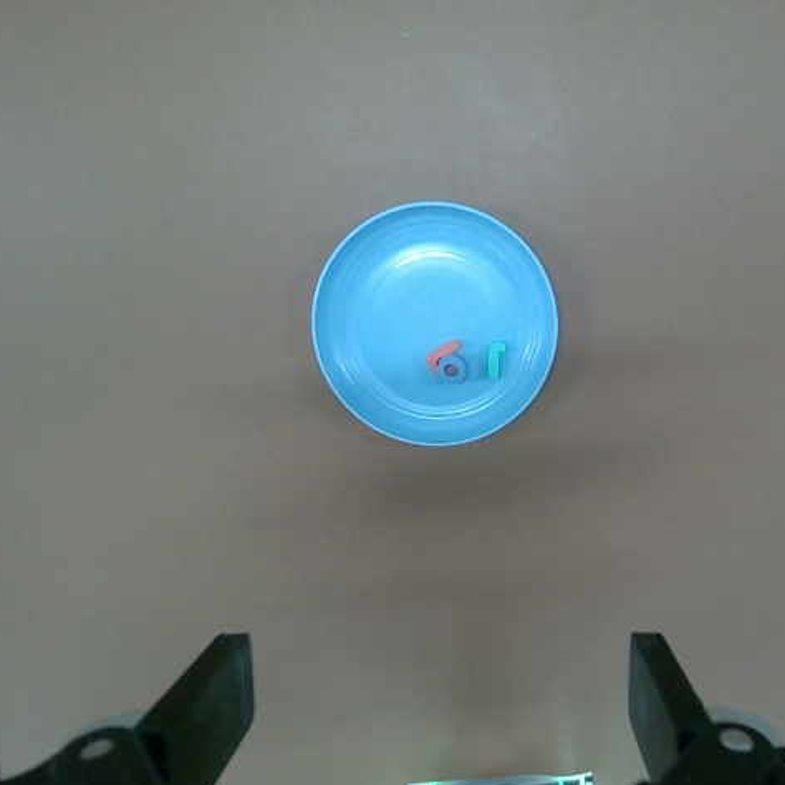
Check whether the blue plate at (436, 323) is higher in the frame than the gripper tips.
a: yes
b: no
a

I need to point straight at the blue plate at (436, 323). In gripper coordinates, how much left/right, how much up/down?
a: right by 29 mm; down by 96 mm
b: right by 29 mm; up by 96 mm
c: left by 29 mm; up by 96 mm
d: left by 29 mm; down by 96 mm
c

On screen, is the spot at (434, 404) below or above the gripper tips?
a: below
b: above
b

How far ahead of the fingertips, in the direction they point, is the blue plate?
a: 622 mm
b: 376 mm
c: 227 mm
b

